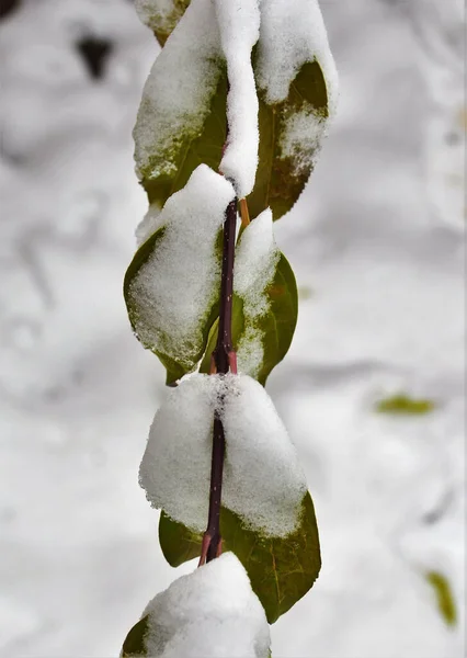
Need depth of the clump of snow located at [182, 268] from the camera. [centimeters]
26.8

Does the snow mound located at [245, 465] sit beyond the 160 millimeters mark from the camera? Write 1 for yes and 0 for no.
1

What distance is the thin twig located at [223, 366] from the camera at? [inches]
10.7

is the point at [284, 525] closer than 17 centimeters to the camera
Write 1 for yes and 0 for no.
0

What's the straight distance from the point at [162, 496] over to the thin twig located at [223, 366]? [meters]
0.035

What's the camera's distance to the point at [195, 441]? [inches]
10.7

